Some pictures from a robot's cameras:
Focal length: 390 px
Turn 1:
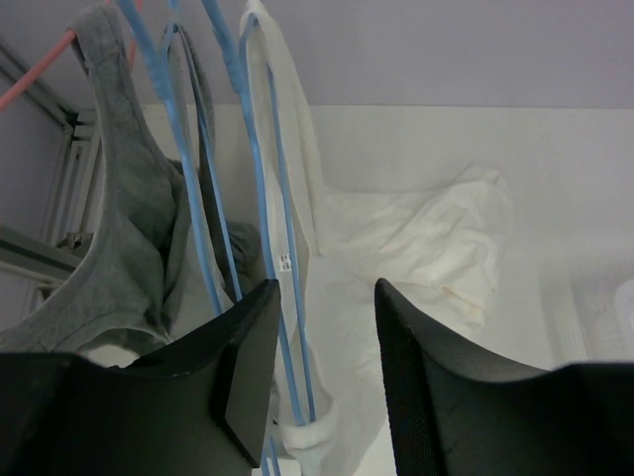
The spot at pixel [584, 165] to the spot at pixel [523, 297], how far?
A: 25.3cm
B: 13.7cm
A
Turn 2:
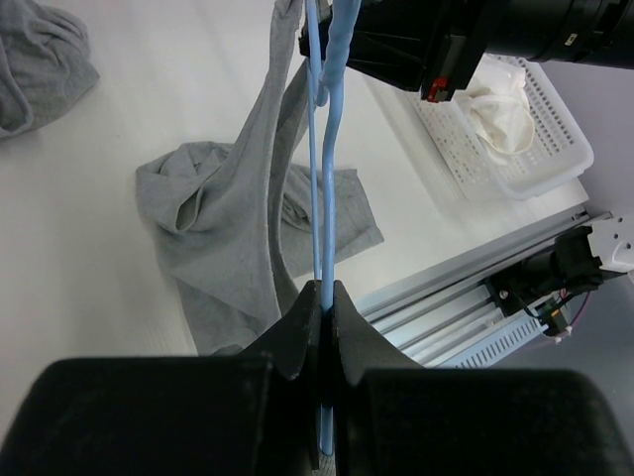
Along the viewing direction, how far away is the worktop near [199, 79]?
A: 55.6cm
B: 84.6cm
A
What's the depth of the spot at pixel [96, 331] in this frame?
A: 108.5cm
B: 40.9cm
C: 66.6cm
B
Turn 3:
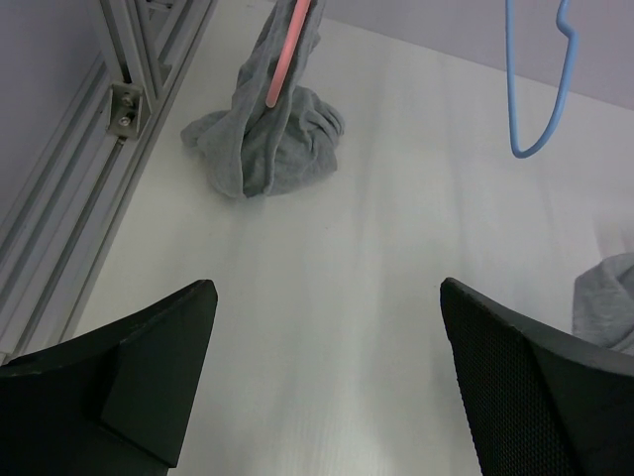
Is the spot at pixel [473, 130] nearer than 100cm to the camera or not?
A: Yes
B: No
A
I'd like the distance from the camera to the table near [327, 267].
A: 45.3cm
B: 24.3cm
A
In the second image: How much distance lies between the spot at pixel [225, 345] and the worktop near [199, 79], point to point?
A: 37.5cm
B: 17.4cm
A
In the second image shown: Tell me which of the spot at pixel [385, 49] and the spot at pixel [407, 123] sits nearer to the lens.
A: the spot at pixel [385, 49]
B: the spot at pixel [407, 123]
A
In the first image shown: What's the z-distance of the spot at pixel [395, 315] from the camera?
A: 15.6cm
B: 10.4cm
B
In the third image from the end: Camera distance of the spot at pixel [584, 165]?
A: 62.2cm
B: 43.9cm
A
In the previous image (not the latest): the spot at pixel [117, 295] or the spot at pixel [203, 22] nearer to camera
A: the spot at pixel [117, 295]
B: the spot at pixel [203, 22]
A
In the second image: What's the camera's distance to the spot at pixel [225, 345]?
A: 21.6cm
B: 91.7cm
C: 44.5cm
C
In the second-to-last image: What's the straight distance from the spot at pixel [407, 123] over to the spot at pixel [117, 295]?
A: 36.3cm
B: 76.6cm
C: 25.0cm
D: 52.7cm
D
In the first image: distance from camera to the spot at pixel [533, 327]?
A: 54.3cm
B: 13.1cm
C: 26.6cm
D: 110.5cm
A
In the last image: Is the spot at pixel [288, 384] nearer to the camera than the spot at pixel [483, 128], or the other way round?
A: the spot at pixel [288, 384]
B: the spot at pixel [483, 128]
A
